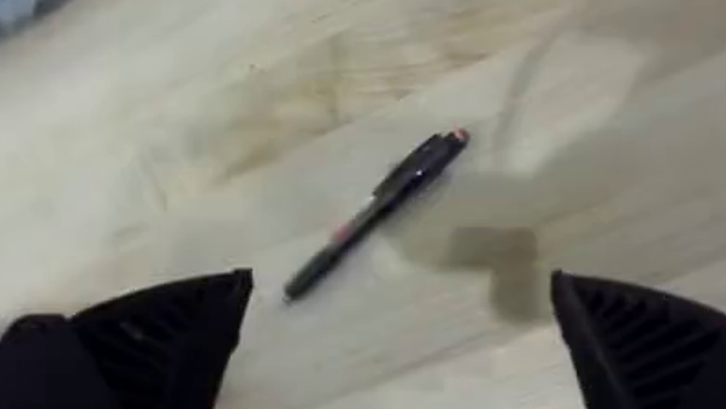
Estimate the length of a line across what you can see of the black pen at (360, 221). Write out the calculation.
True span ≈ 13.2 cm
Endpoints: (283, 290), (463, 131)
Span in the image = √((463 − 283)² + (290 − 131)²) = 240 px
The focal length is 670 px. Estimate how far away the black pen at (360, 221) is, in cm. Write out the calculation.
Depth = focal length × true span ÷ span in the image = 670 × 13.2 ÷ 240 = 36.9 cm
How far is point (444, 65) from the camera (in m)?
0.343
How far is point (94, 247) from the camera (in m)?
0.412
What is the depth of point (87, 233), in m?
0.413
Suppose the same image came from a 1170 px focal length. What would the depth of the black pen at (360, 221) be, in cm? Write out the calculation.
Depth = focal length × true span ÷ span in the image = 1170 × 13.2 ÷ 240 = 64.3 cm
